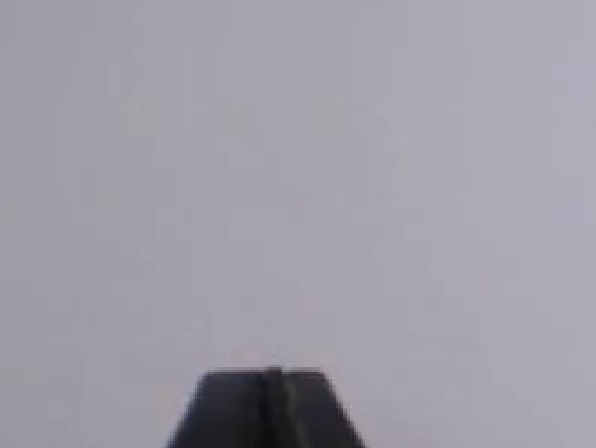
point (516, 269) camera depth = 59.8 cm.
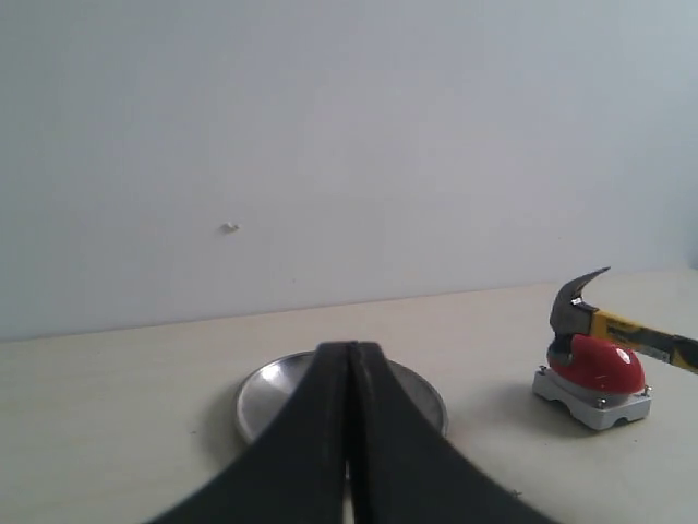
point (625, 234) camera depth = 96.0 cm.
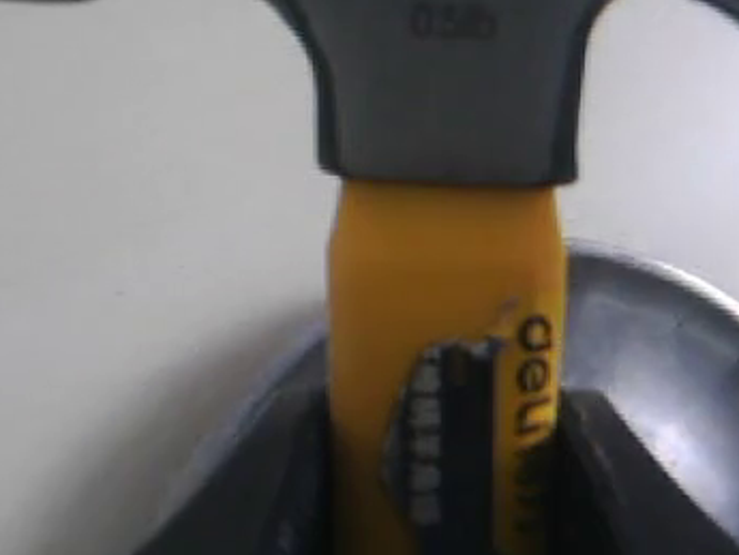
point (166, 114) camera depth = 24.7 cm.
